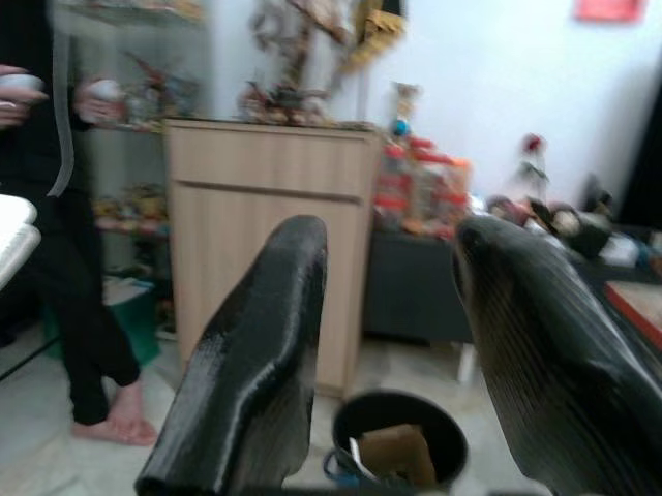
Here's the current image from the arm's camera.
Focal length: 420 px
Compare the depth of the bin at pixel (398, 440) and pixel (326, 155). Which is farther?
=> pixel (326, 155)
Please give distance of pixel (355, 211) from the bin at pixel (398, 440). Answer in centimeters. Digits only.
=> 56.6
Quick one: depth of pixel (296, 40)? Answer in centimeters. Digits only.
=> 129.9
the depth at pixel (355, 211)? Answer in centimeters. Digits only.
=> 112.8
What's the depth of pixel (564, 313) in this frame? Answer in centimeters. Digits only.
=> 6.1
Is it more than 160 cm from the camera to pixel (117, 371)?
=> No
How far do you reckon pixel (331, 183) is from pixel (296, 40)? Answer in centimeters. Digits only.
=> 51.1
